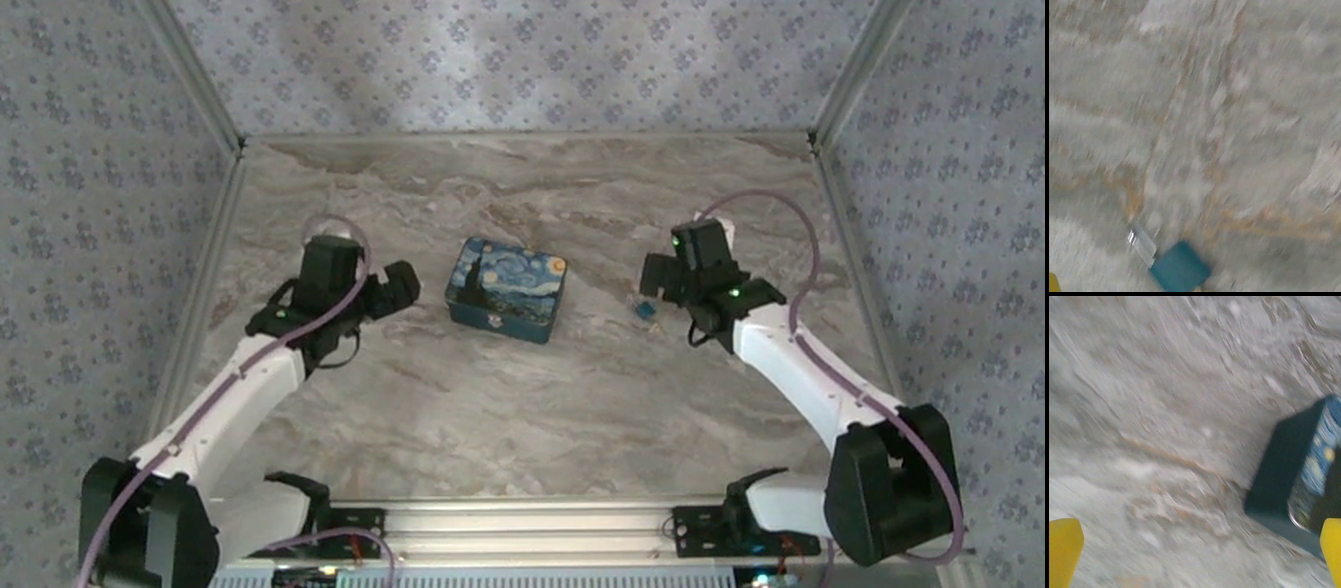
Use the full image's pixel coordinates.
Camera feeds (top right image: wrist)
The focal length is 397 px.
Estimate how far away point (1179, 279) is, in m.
0.205
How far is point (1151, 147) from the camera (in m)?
0.236
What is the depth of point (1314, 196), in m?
0.222
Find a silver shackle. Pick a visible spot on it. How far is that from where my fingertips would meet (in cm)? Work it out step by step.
Where the fingertips would meet: pixel (1258, 290), depth ≈ 9.3 cm
Silver shackle: pixel (1142, 244), depth ≈ 22.0 cm
Forward = object depth − fingertip depth = 22.0 − 9.3 = 12.7 cm
Right of the fingertips ≈ -6.3 cm
Down from the fingertips ≈ 2.3 cm
Distance = √(forward² + right² + down²) = √(12.7² + (-6.3)² + 2.3²) = 14.4 cm
